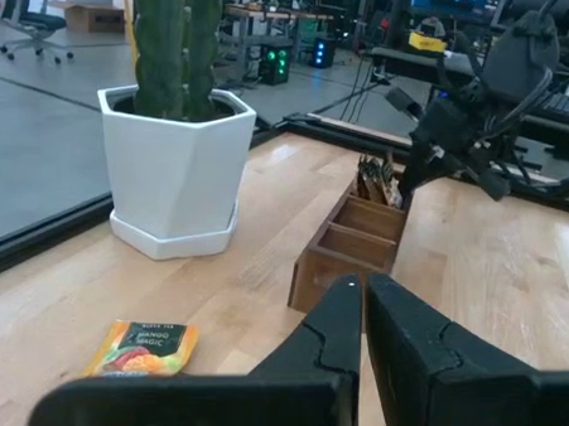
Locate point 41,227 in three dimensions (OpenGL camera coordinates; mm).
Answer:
(-228, -14, -403)

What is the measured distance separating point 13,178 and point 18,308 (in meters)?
2.073

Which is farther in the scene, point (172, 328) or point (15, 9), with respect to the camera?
point (15, 9)

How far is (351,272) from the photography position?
31.5cm

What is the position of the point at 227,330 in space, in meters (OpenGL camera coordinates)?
(-0.045, -0.094, -0.332)

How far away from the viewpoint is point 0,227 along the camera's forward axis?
1711mm

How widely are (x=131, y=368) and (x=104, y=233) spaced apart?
18.7 cm

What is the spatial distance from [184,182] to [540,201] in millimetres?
609

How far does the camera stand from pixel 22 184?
6.672 ft

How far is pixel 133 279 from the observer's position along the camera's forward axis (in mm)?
375

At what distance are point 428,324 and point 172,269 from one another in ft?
1.148

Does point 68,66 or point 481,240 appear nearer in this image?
point 481,240

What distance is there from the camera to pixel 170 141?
0.342 m

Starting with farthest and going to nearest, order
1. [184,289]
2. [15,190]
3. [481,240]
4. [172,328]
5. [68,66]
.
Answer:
[68,66] → [15,190] → [481,240] → [184,289] → [172,328]

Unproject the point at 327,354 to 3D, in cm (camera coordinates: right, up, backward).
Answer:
(0.7, -2.2, -6.3)

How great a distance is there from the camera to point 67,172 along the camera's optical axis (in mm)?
2196

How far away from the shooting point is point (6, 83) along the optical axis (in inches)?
132.25

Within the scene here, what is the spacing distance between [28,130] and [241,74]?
5.983 feet

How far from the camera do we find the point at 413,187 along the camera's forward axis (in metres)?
0.486

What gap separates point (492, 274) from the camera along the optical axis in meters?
0.452

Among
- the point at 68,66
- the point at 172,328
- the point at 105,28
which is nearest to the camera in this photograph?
the point at 172,328

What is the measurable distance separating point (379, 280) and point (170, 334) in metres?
0.250

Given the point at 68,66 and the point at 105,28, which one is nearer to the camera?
the point at 68,66
